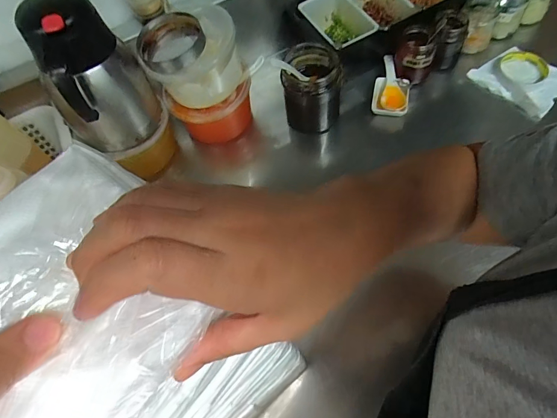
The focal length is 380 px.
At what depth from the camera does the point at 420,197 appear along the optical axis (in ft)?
0.871

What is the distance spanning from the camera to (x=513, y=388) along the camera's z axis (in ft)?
0.693

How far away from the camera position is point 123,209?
0.523 ft

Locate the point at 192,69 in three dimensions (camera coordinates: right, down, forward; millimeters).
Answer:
(-123, -202, 541)

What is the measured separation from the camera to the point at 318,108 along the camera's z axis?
2.027 ft

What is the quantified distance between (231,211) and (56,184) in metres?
0.108

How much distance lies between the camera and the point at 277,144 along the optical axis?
725mm

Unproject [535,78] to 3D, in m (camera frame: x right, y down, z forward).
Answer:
(0.483, -0.245, 0.686)

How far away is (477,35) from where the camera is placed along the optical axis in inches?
26.07

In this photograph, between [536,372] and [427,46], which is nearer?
[536,372]

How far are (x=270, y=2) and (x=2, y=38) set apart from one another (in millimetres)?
451

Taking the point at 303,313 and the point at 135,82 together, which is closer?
the point at 303,313

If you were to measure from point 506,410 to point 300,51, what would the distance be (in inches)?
21.69

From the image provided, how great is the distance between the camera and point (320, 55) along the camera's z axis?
2.021ft

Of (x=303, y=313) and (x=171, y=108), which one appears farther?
(x=171, y=108)

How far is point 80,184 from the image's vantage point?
21.3cm

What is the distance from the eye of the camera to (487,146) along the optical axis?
1.094 ft

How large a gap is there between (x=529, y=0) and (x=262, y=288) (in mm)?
780

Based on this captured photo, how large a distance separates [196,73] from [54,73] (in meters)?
0.184

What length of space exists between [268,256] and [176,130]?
0.548m

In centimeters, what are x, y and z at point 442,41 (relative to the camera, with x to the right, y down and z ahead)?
(28.3, -29.0, 63.2)

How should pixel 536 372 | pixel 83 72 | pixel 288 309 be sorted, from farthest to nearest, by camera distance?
pixel 83 72
pixel 536 372
pixel 288 309

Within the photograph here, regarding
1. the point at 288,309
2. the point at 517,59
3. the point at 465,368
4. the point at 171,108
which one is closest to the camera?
the point at 288,309
